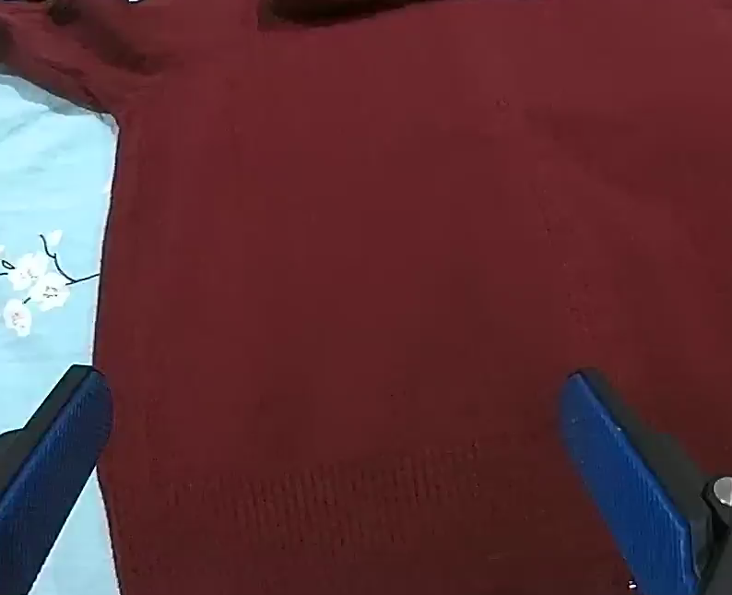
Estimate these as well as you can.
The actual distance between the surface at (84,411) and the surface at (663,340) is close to 9 in.
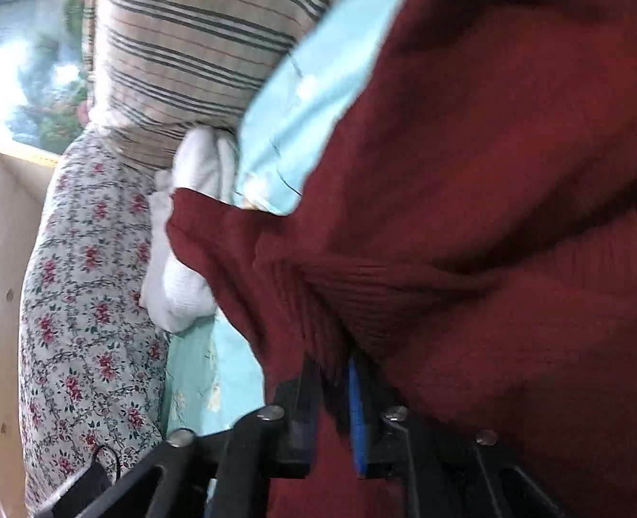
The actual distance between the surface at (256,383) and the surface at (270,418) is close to 8 in.
